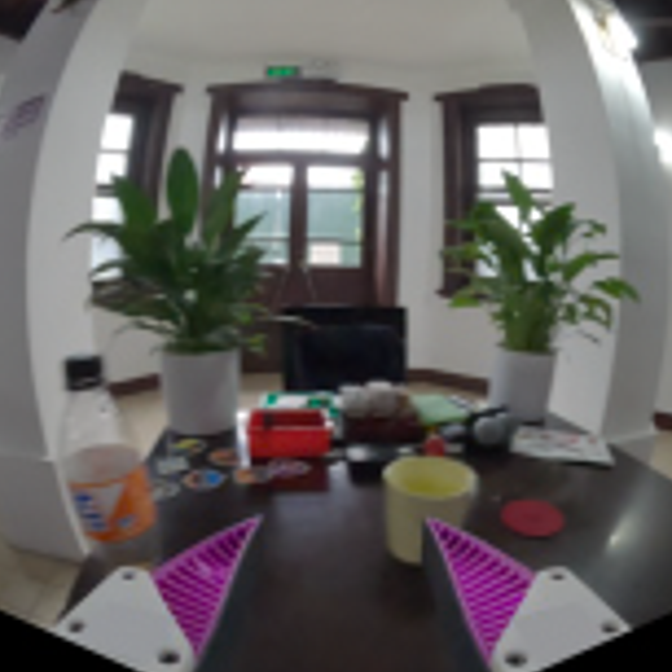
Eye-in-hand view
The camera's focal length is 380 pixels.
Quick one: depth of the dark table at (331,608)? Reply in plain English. The camera is 11.1 inches from the dark table at (331,608).
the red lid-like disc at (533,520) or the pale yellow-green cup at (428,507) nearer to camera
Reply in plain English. Should be the pale yellow-green cup.
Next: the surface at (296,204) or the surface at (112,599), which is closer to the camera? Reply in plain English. It's the surface at (112,599).
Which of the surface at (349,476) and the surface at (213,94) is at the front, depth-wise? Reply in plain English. Closer: the surface at (349,476)
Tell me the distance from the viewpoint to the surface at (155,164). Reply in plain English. I'd estimate 123.7 inches.
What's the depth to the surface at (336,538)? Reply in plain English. It's roughly 15.3 inches from the lens.
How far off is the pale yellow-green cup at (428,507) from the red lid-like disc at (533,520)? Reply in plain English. ~7.8 inches
